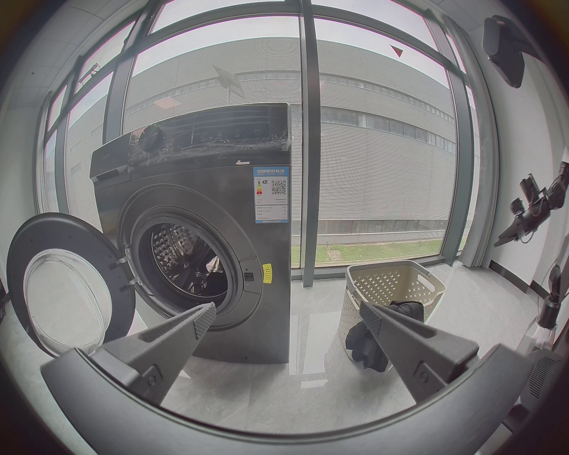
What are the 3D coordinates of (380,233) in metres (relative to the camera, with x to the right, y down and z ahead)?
(0.738, 0.046, 1.061)

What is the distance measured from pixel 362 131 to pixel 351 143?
0.116 m

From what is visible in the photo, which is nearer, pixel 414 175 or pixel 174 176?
pixel 174 176

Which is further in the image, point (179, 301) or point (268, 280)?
point (179, 301)

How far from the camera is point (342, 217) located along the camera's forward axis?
3.319ft

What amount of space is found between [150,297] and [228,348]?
0.326m

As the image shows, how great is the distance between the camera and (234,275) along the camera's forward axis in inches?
13.93

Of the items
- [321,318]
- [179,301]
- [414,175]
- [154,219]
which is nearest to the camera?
[154,219]

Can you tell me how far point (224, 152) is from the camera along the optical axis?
258 millimetres

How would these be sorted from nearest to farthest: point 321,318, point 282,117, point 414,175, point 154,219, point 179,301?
1. point 282,117
2. point 154,219
3. point 179,301
4. point 321,318
5. point 414,175

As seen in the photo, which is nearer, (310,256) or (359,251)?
(310,256)

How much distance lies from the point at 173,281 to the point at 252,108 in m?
0.582

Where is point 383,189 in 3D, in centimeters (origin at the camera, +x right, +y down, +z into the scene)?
(70.2, -26.7, 95.5)

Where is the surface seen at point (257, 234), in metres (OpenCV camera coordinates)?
(-0.056, 0.015, 0.318)

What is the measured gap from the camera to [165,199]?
0.963 ft

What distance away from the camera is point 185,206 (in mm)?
301

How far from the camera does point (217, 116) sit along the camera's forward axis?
0.796ft

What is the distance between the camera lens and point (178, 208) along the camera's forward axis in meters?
0.303

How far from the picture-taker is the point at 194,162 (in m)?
0.262

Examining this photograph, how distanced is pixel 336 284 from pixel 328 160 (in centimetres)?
83.7

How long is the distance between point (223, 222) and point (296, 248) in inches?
30.80

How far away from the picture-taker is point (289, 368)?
0.486m

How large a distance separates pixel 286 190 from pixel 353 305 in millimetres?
474
